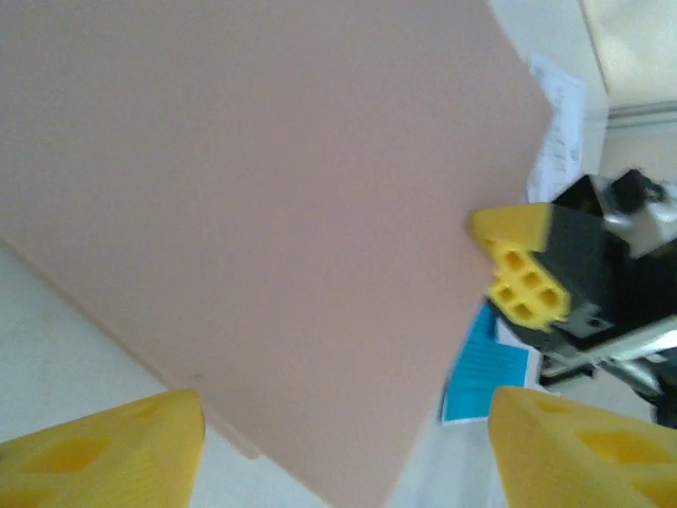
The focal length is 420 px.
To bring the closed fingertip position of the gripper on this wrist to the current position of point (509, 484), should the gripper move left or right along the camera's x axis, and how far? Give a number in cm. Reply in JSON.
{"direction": "right", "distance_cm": 3.3}

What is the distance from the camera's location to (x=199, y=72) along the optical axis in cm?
14.8

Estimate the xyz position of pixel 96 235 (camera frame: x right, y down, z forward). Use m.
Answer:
(-0.073, -0.005, 0.125)

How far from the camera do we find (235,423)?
139 millimetres

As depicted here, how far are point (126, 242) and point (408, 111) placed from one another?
0.145 meters

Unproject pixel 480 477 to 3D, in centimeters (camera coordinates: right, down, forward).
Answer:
(14.8, 23.4, 43.0)

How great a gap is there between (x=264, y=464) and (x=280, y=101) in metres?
0.182

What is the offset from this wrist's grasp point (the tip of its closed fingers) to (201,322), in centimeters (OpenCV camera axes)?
(-4.7, -1.2, 4.3)

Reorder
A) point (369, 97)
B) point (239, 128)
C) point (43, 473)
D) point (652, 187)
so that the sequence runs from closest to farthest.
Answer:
point (43, 473), point (239, 128), point (369, 97), point (652, 187)

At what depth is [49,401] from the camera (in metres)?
0.146

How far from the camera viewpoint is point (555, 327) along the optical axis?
203mm

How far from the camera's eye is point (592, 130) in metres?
0.648

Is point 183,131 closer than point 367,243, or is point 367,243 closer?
point 183,131

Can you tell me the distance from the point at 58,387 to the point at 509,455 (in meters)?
0.150

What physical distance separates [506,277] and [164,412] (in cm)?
17.7

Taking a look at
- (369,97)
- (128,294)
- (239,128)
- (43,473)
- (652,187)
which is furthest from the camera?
(652,187)

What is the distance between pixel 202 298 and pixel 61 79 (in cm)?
8.0

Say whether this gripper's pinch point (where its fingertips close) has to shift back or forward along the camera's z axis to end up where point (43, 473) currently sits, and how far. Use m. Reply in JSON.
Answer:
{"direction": "back", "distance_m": 0.033}

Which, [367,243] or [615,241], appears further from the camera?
[615,241]

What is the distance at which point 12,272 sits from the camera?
13.6 centimetres

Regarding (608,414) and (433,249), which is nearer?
(608,414)

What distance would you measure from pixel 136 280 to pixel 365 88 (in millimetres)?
130

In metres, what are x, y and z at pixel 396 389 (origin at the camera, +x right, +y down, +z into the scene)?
(0.025, 0.059, 0.179)

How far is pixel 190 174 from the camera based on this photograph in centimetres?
14.2

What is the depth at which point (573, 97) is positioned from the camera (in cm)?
55.0

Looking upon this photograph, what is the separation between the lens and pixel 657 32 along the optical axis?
2.002ft

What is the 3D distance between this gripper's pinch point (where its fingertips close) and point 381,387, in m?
0.086
